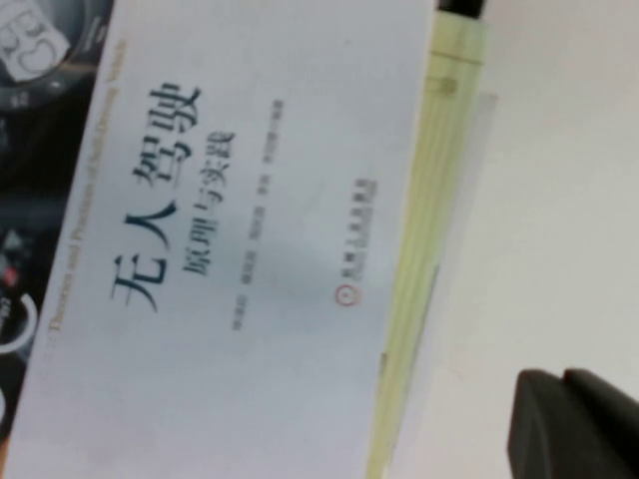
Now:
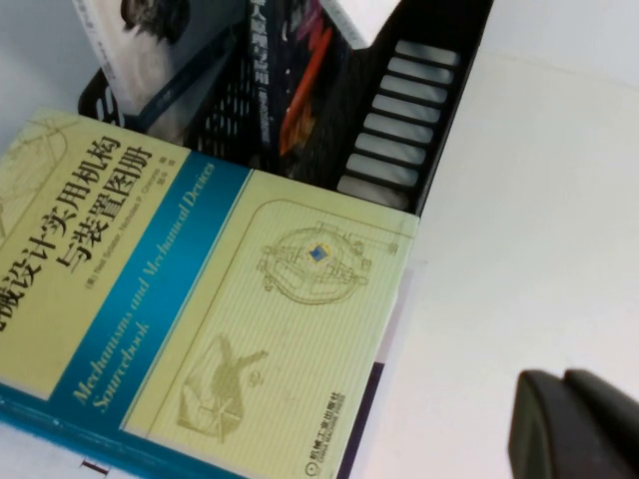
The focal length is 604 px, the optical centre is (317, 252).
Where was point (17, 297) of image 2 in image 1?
out of view
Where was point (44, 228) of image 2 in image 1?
out of view
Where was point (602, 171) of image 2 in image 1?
out of view
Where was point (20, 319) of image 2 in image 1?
out of view
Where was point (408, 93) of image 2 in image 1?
out of view
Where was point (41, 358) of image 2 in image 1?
out of view
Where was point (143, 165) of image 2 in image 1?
out of view
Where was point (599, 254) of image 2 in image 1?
out of view
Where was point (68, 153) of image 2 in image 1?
out of view
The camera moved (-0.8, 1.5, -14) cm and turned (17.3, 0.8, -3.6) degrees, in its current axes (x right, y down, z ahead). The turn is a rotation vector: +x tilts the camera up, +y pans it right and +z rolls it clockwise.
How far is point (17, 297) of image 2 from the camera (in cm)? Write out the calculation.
In image 1: out of view, so can't triangulate
Depth ~ 34.9 cm
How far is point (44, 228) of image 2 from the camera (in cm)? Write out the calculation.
In image 1: out of view, so can't triangulate
Depth ~ 37.1 cm
